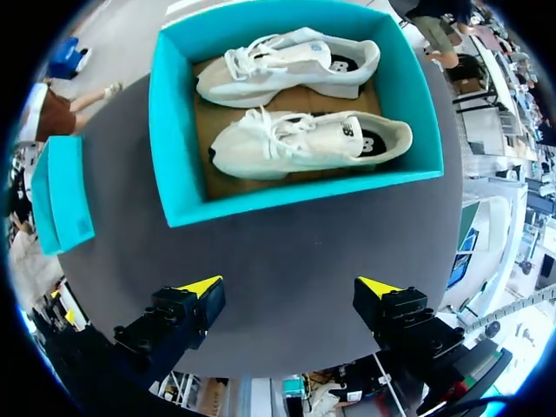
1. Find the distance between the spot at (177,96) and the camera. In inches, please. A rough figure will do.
The spot at (177,96) has a depth from the camera of 8 inches.
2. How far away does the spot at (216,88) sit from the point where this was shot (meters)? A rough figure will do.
From the viewpoint of this photo, the spot at (216,88) is 0.20 meters away.
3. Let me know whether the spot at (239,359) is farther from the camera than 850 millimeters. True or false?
false
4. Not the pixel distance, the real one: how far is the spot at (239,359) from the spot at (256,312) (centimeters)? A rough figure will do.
Taking depth into account, the spot at (239,359) and the spot at (256,312) are 24 centimeters apart.
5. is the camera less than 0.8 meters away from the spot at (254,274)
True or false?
true
